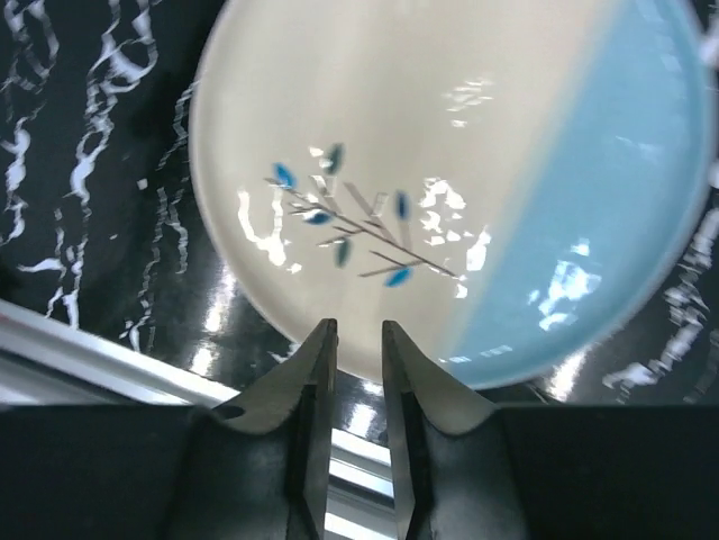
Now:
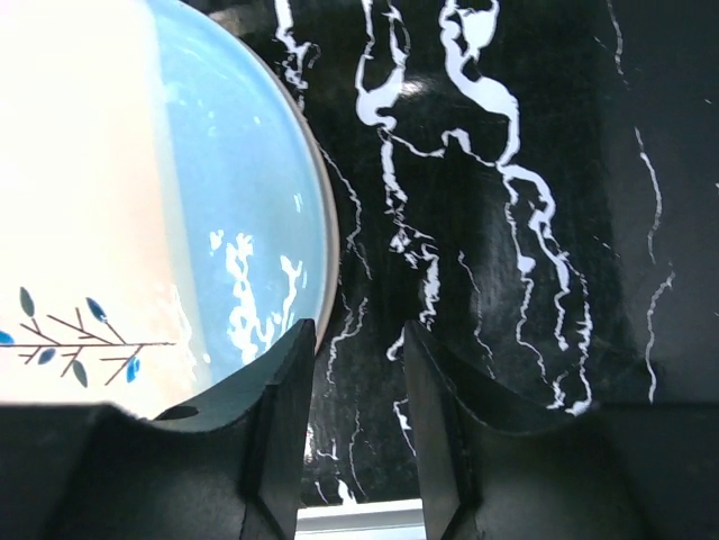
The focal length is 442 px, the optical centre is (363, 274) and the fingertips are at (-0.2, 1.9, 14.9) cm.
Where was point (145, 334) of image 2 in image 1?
[433, 253]
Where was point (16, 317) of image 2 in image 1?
[311, 167]
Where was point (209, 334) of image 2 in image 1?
[495, 286]
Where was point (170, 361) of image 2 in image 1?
[439, 289]
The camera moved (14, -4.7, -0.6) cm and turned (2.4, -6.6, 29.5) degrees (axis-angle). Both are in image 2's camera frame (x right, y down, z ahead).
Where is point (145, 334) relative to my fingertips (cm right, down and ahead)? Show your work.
Match in image 1: (433, 253)
Lens distortion: small
With the camera's turn undone = (433, 253) rotated by (-2.4, 6.6, -29.5) degrees = (469, 225)
Shift in x = 469 − 145 = 324 px
Pixels from centre = 469 − 363 = 106 px
Depth = (focal length × move right − pixels from centre × move ahead) / shift = (442 × 14 − 106 × (-0.6)) / 324 = (6188 − (-63.6)) / 324 = 6251.6 / 324 = 19.3 cm
Right of the camera = (x − centre x) × depth / focal length = (145 − 363) × 19.3 / 442 = -9.5 cm
Down from the camera = (y − centre y) × depth / focal length = (334 − 274) × 19.3 / 442 = 2.6 cm
From the fingertips = (right, down, depth) − fingertips = (-9.5, 2.6, 19.3) − (-0.2, 1.9, 14.9) = (-9.3, 0.7, 4.4) cm
Between the fingers? no
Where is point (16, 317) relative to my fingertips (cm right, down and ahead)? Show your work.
Match in image 1: (311, 167)
Lens distortion: small
With the camera's turn undone = (311, 167) rotated by (-2.4, 6.6, -29.5) degrees = (320, 213)
Shift in x = 320 − 16 = 304 px
Pixels from centre = 320 − 363 = -43 px
Depth = (focal length × move right − pixels from centre × move ahead) / shift = (442 × 14 − (-43) × (-0.6)) / 304 = (6188 − 25.8) / 304 = 6162.2 / 304 = 20.3 cm
Right of the camera ≈ -16.2 cm
Down from the camera ≈ 2.0 cm
From the fingertips = (right, down, depth) − fingertips = (-16.2, 2.0, 20.3) − (-0.2, 1.9, 14.9) = (-16.0, 0.1, 5.4) cm
Between the fingers? no
